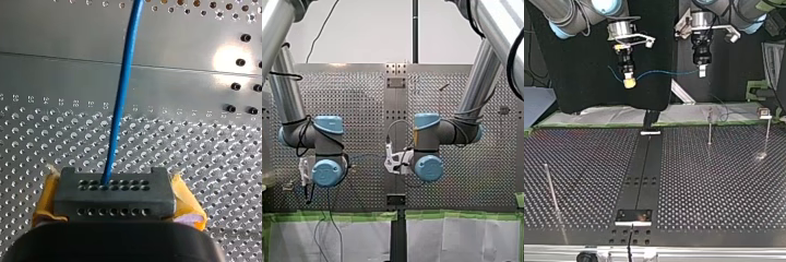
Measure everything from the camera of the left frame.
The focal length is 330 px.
Operator: What's the distance to the point at (246,115) from the camera position? (Unit: cm) Leave out the unit.
Robot: 45.8
Operator: Tell me how far into the scene the point at (243,231) sits, measured from the camera. (Unit: cm) Leave out the unit.
Robot: 51.0
Operator: What is the distance between the point at (243,95) and the point at (246,115), measured point to point? (Unit: cm) Leave out the unit.
Robot: 2.7
Operator: What is the depth value of the point at (184,180)? (Unit: cm) Leave out the unit.
Robot: 47.9
